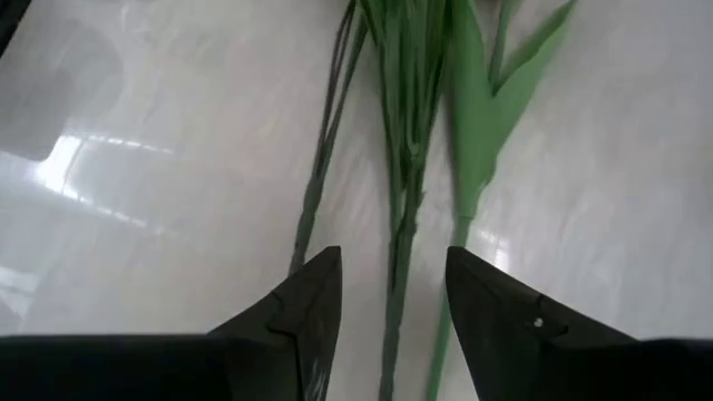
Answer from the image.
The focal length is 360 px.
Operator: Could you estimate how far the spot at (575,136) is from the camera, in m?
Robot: 0.162 m.
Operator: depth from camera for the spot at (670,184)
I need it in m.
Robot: 0.155 m.
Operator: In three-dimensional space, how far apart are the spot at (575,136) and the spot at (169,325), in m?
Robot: 0.199 m.
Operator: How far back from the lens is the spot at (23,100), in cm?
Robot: 18.5 cm.
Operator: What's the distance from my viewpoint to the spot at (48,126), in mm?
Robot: 181 mm.
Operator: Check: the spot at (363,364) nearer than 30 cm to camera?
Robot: Yes.
